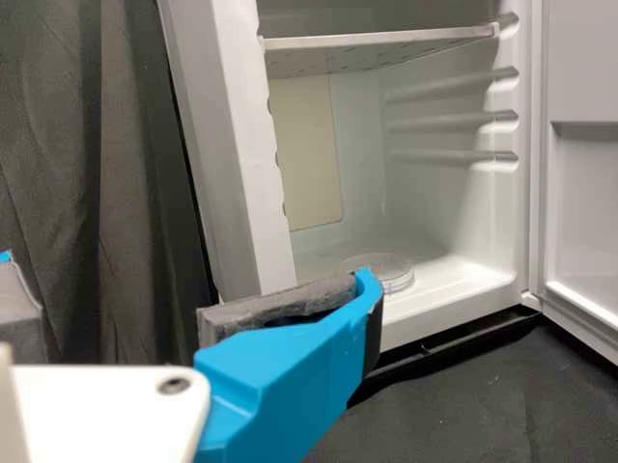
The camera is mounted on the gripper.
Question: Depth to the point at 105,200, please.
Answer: 0.767 meters

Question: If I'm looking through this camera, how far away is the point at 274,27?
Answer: 0.559 meters

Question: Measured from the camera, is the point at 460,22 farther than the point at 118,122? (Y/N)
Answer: N

